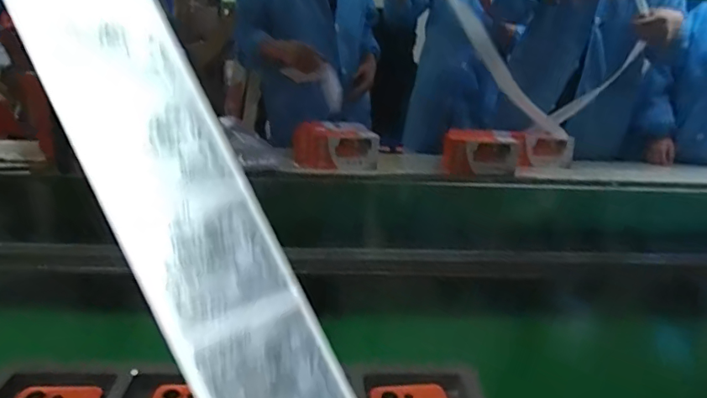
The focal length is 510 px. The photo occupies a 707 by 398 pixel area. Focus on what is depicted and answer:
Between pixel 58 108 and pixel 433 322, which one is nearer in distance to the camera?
pixel 58 108

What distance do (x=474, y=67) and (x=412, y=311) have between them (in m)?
0.98

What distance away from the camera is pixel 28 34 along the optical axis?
5.83 inches

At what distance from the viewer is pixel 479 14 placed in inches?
75.01

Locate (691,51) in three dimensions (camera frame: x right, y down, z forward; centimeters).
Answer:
(105.4, -46.0, 159.7)

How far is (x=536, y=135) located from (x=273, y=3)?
923mm

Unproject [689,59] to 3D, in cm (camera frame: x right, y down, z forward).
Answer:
(105.5, -43.9, 160.6)

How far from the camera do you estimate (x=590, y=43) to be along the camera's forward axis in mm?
1561

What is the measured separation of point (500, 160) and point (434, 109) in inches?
28.81

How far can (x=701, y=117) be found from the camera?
5.515 feet

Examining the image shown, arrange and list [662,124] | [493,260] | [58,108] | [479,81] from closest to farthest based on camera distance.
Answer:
[58,108], [493,260], [662,124], [479,81]

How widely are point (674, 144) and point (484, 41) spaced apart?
775mm

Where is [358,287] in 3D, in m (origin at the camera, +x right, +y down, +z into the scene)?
(0.020, 0.322, 1.862)

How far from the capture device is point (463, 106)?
6.830 ft

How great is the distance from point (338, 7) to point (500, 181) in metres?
0.77

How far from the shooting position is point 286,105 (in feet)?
6.27

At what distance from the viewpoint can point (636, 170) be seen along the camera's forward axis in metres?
1.70

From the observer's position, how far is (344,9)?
1680 millimetres

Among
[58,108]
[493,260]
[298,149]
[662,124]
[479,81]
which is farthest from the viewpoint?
[479,81]

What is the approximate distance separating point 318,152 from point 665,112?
116.9cm

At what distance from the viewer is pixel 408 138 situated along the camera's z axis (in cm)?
217.2

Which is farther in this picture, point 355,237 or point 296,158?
point 355,237

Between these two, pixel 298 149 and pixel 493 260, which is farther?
pixel 298 149
